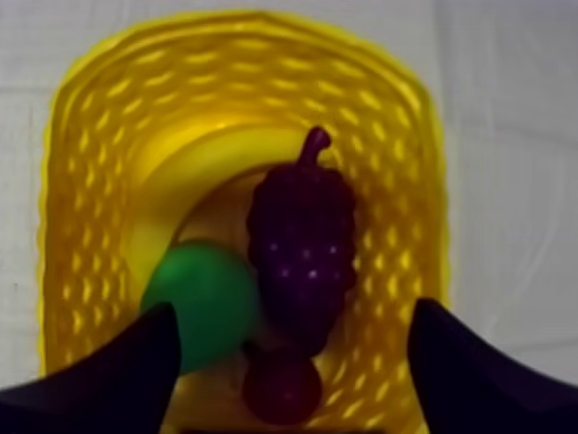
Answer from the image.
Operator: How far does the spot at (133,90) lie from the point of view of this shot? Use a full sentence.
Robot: Seen from the camera, the spot at (133,90) lies at a depth of 21.3cm.
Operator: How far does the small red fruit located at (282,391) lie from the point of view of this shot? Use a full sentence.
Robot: Seen from the camera, the small red fruit located at (282,391) lies at a depth of 23.5cm.
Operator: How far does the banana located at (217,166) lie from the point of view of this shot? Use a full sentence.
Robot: Seen from the camera, the banana located at (217,166) lies at a depth of 24.8cm.
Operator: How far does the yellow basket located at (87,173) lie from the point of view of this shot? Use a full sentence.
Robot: Seen from the camera, the yellow basket located at (87,173) lies at a depth of 20.3cm.
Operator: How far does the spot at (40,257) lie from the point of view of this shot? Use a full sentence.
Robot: Seen from the camera, the spot at (40,257) lies at a depth of 15.5cm.
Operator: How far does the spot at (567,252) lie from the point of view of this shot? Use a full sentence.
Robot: Seen from the camera, the spot at (567,252) lies at a depth of 32.3cm.
